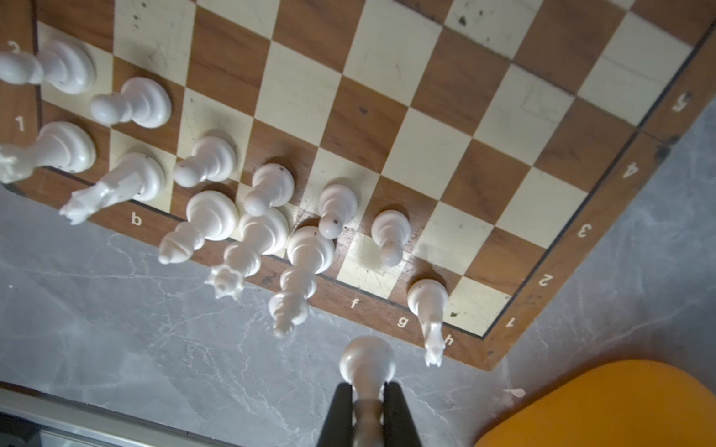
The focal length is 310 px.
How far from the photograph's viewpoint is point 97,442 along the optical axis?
0.803 ft

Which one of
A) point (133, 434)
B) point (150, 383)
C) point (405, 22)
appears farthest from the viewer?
point (133, 434)

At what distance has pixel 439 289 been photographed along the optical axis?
134 mm

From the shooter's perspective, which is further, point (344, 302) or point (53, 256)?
point (53, 256)

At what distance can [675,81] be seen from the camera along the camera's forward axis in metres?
0.10

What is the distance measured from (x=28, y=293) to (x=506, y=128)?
0.860 ft

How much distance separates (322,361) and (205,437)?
0.14m

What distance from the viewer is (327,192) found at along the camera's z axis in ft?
0.39

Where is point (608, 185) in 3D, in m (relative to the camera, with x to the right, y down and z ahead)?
(0.096, -0.014, 0.114)

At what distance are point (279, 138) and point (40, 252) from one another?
0.15 meters

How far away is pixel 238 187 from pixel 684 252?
0.20m

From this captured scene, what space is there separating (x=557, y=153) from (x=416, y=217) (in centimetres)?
5.6

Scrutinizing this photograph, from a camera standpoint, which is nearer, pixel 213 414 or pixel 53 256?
pixel 53 256

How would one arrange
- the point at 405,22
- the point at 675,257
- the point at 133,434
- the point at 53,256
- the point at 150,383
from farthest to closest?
1. the point at 133,434
2. the point at 150,383
3. the point at 53,256
4. the point at 675,257
5. the point at 405,22

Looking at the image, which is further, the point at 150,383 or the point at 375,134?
the point at 150,383

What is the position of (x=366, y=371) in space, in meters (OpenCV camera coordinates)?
(0.003, 0.043, 0.096)

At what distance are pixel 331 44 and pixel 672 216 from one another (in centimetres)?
16.2

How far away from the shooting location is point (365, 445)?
3.11 inches

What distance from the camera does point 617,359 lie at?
16.7cm

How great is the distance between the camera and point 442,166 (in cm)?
11.7

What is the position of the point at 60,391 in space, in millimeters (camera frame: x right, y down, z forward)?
(-202, 107, 216)

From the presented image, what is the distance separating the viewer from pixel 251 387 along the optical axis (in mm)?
199

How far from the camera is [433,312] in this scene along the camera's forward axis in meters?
0.12
